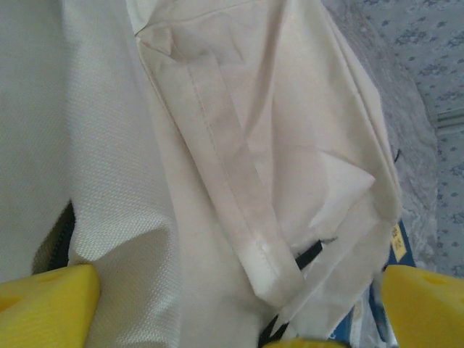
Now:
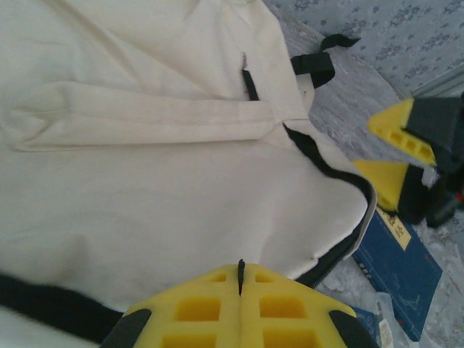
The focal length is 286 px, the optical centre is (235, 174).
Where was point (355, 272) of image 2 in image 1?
hidden
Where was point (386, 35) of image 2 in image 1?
[438, 52]
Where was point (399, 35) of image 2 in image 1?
[451, 56]
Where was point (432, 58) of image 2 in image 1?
out of view
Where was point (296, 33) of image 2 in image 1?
[357, 28]
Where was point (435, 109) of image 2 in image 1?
moved
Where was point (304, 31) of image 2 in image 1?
[364, 27]
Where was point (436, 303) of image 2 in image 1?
hidden
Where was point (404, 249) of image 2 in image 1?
[398, 260]
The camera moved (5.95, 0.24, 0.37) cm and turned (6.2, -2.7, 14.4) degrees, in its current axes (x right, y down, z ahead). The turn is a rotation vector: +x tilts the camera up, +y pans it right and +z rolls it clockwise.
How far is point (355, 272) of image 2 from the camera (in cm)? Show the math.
Same point in image 1: hidden, so can't triangulate
Estimated depth ≈ 35.5 cm
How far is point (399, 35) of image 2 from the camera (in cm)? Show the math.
Same point in image 1: (451, 56)
Lens distortion: small
With the camera's turn undone = (451, 56) rotated by (-6.2, 2.7, -14.4) degrees = (429, 37)
Disparity in x = 429 - 399 = 30 px
Pixels from centre = 429 - 235 = 194 px
Depth = (focal length * move right - pixels from centre * move ahead) / disparity = (286 * 5.95 - 194 * 0.37) / 30 = (1701.7 - 71.78) / 30 = 1629.92 / 30 = 54.3 cm
